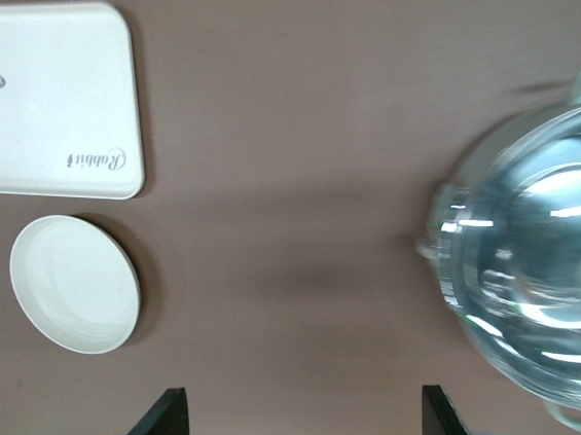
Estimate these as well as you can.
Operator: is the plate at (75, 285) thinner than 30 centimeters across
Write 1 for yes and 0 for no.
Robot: 1
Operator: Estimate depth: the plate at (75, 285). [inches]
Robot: Approximately 22.3 inches
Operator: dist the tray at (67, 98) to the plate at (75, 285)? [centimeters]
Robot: Approximately 25.5 centimeters
